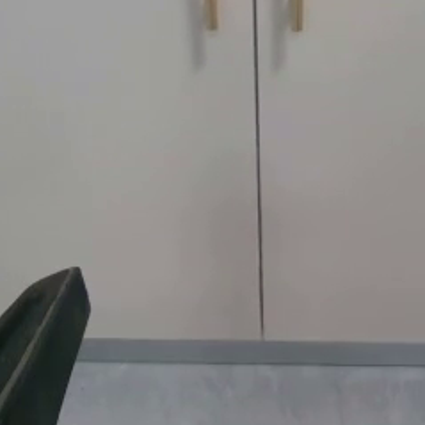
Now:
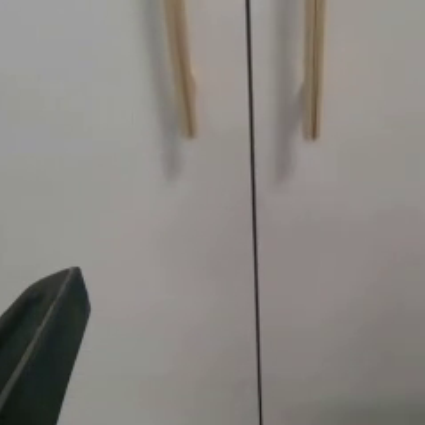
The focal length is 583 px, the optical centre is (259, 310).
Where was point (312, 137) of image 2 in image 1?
[298, 30]
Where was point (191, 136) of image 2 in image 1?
[213, 27]
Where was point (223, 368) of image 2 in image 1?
[232, 231]
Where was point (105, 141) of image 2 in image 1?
[155, 35]
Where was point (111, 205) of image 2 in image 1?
[156, 86]
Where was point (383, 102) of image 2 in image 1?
[343, 4]
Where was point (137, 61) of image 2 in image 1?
out of view
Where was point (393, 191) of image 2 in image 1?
[354, 74]
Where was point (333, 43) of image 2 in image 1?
out of view
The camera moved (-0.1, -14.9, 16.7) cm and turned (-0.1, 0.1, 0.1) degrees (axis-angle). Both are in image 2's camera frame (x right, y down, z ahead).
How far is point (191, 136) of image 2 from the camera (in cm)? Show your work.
Match in image 1: (213, 27)
Lens distortion: small
Without the rotation = (213, 27) rotated by (0.1, -0.1, -0.1) degrees = (211, 26)
Disparity in y = 26 − 136 = -110 px
Pixels from centre = 26 − 310 = -284 px
Depth = (focal length × move down − pixels from centre × move ahead) ÷ disparity = (583 × (-14.9) − (-284) × 16.7) ÷ (-110) = (-8686.7 − (-4742.8)) ÷ (-110) = -3943.9 ÷ (-110) = 35.9 cm
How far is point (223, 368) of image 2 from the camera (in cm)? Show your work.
Match in image 1: (232, 231)
Lens distortion: small
Without the rotation = (232, 231) rotated by (0.1, -0.1, -0.1) degrees = (231, 230)
Disparity in y = 230 − 368 = -138 px
Pixels from centre = 230 − 310 = -80 px
Depth = (focal length × move down − pixels from centre × move ahead) ÷ disparity = (583 × (-14.9) − (-80) × 16.7) ÷ (-138) = (-8686.7 − (-1336)) ÷ (-138) = -7350.7 ÷ (-138) = 53.3 cm
